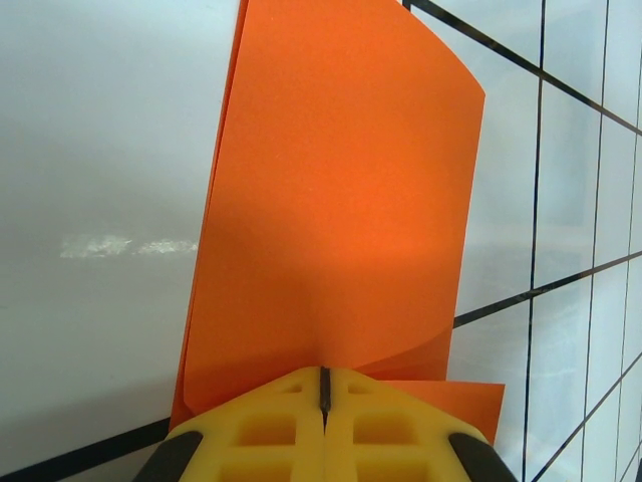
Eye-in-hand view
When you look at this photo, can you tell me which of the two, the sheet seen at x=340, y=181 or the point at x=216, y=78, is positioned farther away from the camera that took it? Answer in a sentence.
Of the sheet seen at x=340, y=181 and the point at x=216, y=78, the more distant from the viewpoint is the sheet seen at x=340, y=181.

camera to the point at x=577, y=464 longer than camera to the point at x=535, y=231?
yep

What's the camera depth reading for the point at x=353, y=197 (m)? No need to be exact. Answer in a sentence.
The z-distance from the camera to the point at x=353, y=197 is 0.10 m.

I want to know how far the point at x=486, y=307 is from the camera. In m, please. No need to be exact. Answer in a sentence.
The point at x=486, y=307 sits 0.15 m from the camera.

